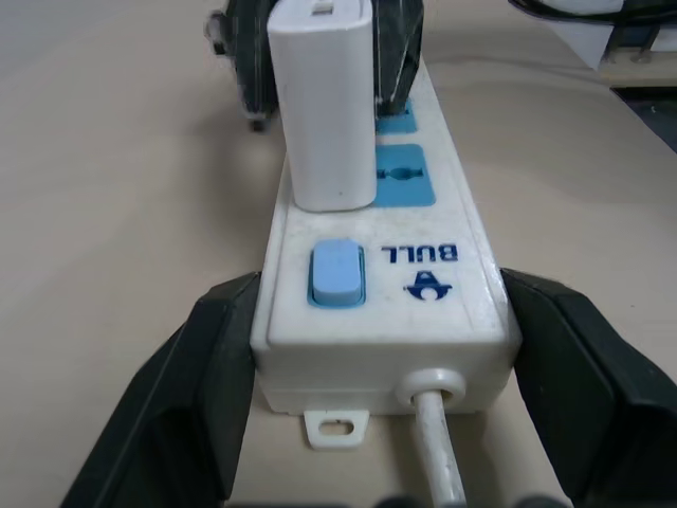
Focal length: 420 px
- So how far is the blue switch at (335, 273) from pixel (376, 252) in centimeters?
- I get 1.4 cm.
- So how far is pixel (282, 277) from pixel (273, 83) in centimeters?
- I get 5.0 cm.
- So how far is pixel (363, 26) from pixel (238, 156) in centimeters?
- I get 11.9 cm.
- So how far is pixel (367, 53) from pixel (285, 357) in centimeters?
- I get 6.5 cm.
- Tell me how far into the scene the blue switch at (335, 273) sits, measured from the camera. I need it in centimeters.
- The depth is 9.1 cm.
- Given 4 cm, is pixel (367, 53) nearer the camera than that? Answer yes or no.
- no
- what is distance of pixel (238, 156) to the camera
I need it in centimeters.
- 19.0 cm, roughly.
